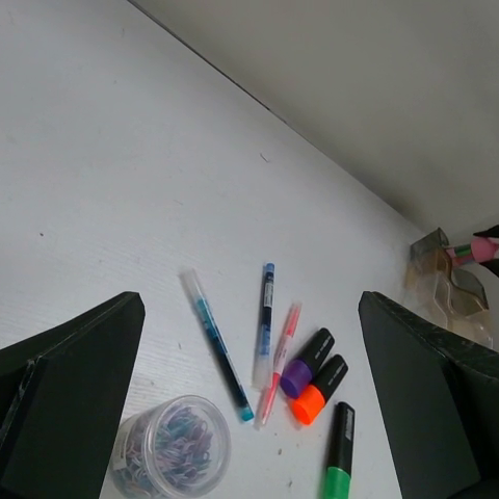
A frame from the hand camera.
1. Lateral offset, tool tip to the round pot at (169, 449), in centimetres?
5.2 centimetres to the left
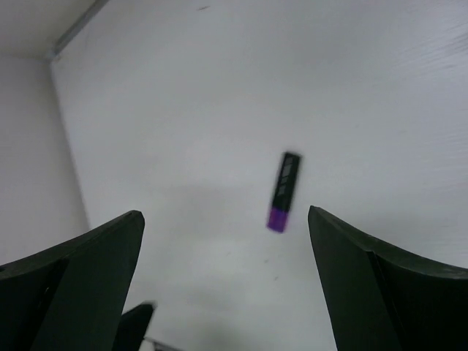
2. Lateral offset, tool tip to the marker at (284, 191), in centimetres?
6.7 centimetres to the right
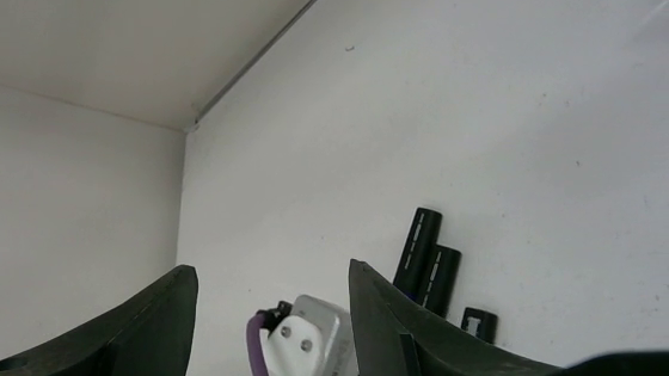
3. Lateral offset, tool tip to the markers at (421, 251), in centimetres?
11.4 centimetres to the right
